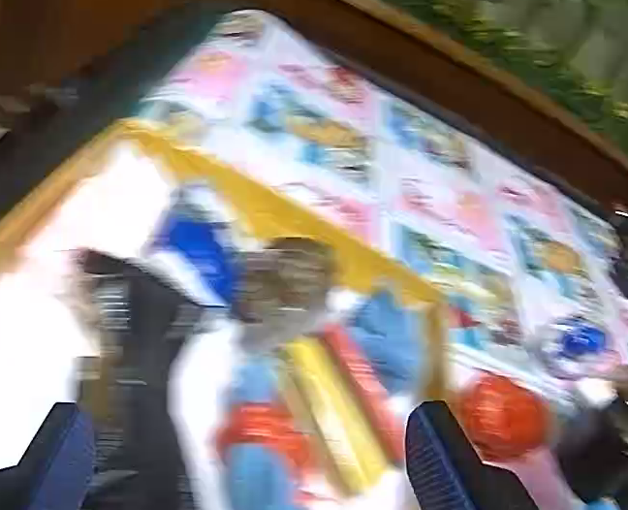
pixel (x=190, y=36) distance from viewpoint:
58.1 cm
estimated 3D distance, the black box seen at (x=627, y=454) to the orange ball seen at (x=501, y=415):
9.6 cm
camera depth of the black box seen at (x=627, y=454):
33.4 cm
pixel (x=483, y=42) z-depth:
144.5 cm
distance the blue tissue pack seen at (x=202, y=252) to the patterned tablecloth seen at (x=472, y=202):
40.7 cm
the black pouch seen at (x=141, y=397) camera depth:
22.7 cm
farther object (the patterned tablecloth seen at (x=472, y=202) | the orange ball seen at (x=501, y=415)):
the patterned tablecloth
